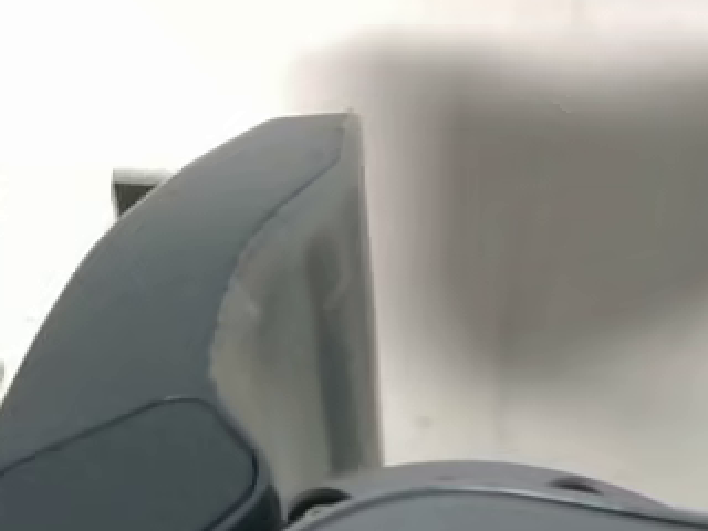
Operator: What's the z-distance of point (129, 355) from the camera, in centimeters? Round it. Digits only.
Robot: 8
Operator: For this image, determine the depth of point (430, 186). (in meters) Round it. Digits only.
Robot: 0.23
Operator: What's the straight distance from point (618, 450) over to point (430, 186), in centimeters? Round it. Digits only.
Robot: 11
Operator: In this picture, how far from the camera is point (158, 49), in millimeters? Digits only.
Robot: 213
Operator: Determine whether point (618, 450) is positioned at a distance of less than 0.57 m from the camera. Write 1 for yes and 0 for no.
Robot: 1
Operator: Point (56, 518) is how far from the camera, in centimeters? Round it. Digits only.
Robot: 7
